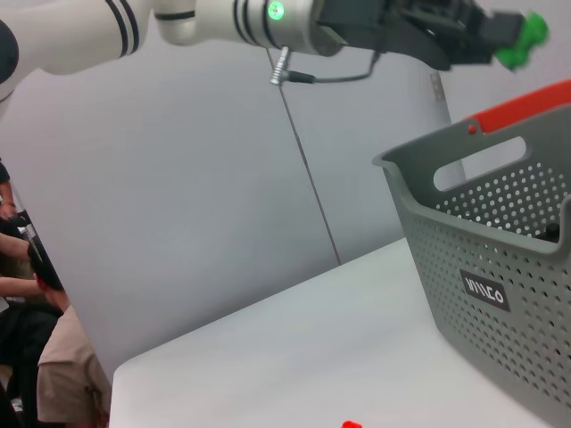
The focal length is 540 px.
**Question:** What distance is the table at [294, 357] from the camera at? Use a full sentence.
**Answer:** The camera is separated from the table at [294, 357] by 62.9 centimetres.

**Question:** How far into the scene is the spot at pixel [527, 246], counting from the camera? Use a full sentence.
**Answer:** The spot at pixel [527, 246] is at a depth of 32.1 centimetres.

**Question:** Distance from the spot at pixel [128, 152] to the table at [294, 357]? Use a full sentence.
**Answer:** The table at [294, 357] and the spot at pixel [128, 152] sit about 38.4 centimetres from each other.

